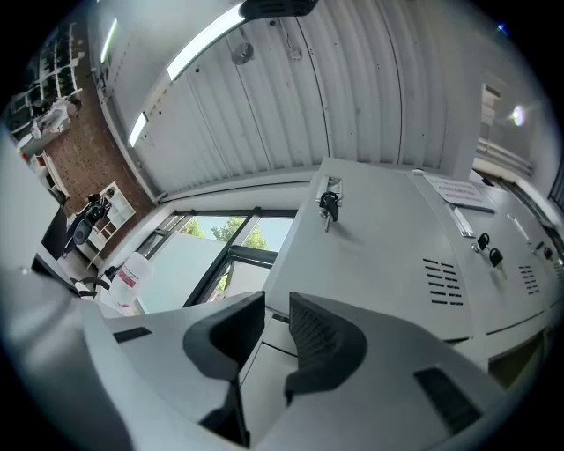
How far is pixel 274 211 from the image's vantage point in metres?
1.656

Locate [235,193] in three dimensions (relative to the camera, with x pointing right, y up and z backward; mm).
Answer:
(-578, 463, -1694)

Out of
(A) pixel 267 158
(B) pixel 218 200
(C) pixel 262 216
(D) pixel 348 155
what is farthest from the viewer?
(B) pixel 218 200

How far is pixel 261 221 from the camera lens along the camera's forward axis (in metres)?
1.672

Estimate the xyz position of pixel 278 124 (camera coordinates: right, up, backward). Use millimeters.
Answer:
(-1, 1071, -1171)

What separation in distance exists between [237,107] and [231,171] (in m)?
0.870

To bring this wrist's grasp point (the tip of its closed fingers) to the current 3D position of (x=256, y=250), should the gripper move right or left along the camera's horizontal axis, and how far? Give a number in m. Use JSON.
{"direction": "left", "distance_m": 0.193}

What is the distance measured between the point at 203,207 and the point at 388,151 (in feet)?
9.205

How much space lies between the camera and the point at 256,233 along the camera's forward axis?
152.7 centimetres

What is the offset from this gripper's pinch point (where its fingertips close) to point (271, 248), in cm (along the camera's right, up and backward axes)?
(-6.5, -15.5, -119.7)

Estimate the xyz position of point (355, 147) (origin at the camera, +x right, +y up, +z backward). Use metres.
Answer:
(0.748, 0.787, -1.076)

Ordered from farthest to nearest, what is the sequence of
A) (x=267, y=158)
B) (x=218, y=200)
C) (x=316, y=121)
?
(x=218, y=200) → (x=267, y=158) → (x=316, y=121)

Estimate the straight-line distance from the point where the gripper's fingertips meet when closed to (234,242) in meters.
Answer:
1.311

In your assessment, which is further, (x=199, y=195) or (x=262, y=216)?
(x=199, y=195)

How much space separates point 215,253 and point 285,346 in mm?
1500

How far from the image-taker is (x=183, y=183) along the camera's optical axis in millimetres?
2419

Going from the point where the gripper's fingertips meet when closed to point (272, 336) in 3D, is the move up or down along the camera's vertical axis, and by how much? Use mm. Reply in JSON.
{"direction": "down", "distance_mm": 70}

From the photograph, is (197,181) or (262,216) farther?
(197,181)

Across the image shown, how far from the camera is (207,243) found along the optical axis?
1.584 meters

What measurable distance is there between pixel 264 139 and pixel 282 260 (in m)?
1.559

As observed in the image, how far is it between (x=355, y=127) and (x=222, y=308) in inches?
59.30

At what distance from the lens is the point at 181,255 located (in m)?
1.553

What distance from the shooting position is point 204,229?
75.80 inches

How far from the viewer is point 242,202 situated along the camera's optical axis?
69.55 inches

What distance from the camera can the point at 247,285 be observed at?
1099 millimetres

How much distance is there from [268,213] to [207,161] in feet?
4.248

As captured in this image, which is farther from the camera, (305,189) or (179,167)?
(179,167)
